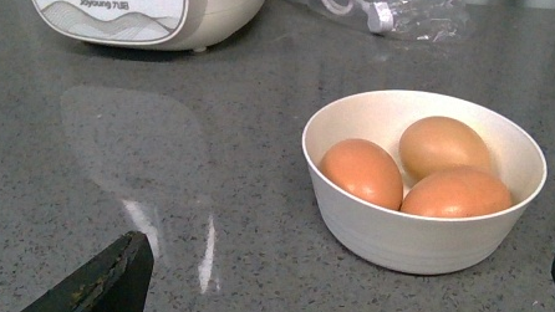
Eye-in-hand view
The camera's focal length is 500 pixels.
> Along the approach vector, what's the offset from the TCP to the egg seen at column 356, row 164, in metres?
0.128 m
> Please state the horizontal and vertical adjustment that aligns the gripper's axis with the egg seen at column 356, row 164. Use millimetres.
18 mm right, 64 mm down
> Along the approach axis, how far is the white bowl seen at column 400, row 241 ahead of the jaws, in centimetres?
8.7 cm
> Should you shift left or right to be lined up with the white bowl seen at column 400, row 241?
Right
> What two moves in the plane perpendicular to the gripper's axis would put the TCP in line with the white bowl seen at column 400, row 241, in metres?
0.034 m right, 0.077 m down
